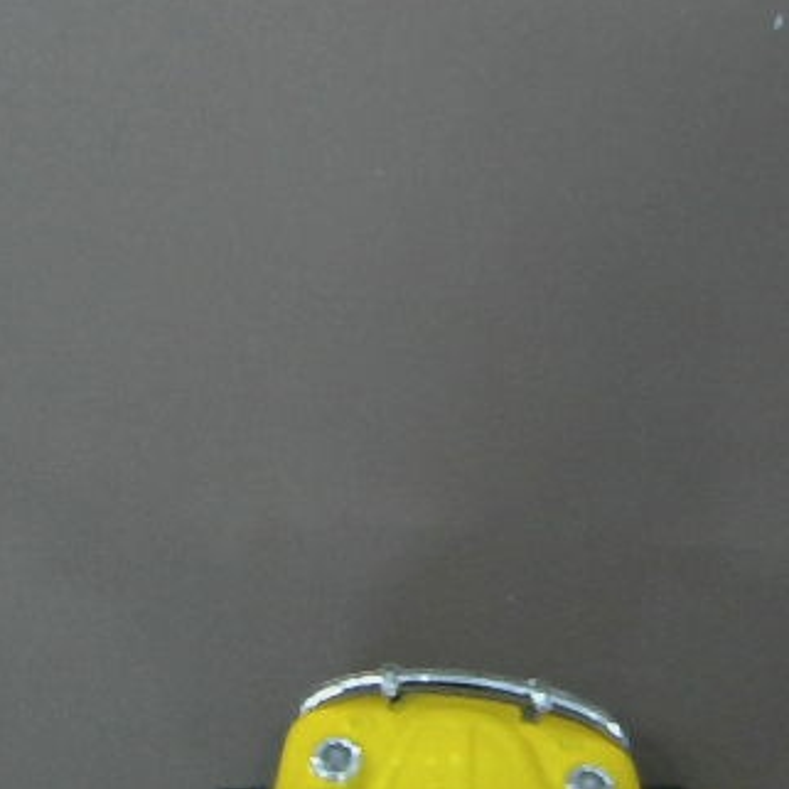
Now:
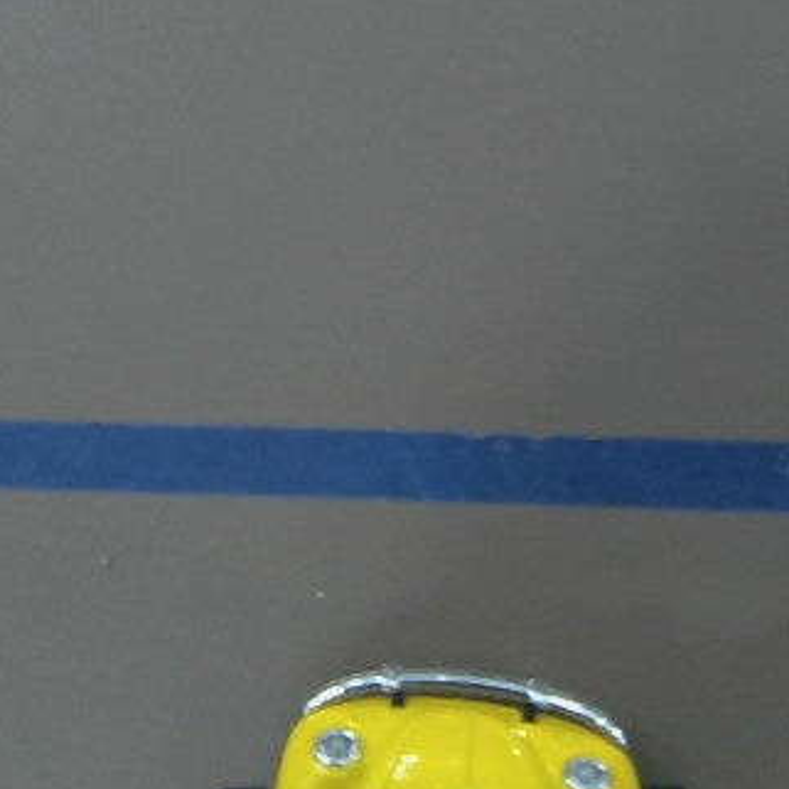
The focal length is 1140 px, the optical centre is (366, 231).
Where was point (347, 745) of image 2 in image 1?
moved
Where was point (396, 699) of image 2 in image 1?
moved
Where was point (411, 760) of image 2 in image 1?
moved
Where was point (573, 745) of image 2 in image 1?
moved
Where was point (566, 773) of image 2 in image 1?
moved
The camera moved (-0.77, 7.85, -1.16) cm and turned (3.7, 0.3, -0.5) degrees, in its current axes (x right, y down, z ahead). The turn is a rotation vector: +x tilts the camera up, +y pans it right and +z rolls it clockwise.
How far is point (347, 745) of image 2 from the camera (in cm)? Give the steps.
In image 1: it moved, so can't triangulate
Depth ≈ 14.4 cm
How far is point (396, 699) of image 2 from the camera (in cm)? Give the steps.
In image 1: it moved, so can't triangulate
Depth ≈ 15.5 cm
